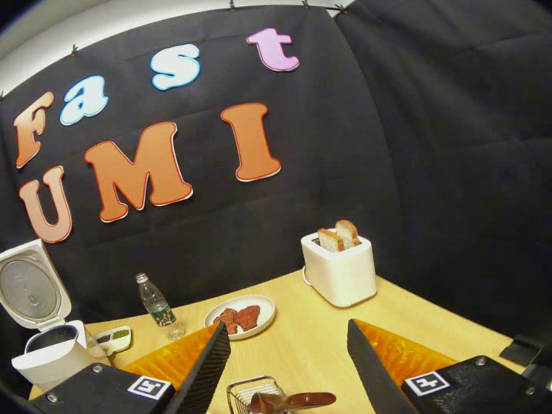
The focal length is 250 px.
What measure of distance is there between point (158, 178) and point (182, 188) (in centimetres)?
9.4

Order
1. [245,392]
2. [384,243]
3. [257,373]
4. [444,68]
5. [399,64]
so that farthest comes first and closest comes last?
[384,243], [399,64], [444,68], [257,373], [245,392]

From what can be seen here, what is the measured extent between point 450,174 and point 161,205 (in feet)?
3.184

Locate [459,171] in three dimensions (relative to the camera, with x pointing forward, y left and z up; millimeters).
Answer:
(620, -576, 135)

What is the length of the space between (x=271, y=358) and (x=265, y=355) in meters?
0.019

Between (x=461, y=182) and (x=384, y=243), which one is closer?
(x=461, y=182)

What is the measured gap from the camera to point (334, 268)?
1.626 feet

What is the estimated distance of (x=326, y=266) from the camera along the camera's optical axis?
1.667 ft

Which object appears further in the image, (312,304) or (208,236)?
(208,236)

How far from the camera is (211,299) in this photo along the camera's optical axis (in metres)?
0.759

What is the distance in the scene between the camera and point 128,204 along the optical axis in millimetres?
750

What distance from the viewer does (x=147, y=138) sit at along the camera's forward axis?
2.420 feet

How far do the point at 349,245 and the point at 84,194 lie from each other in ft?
2.921

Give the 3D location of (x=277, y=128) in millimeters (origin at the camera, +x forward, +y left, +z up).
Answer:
(838, -4, 317)

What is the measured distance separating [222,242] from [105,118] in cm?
68.5

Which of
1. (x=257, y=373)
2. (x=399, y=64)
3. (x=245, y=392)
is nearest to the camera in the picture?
(x=245, y=392)

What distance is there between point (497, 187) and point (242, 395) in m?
0.846

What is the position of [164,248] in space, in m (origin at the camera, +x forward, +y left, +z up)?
(0.795, 0.392, -0.160)

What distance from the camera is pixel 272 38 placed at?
0.787 m

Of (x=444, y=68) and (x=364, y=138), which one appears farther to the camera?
(x=364, y=138)

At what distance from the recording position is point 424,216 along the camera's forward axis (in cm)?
80.5

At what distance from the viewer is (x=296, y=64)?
823 millimetres

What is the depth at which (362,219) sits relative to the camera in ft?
3.033
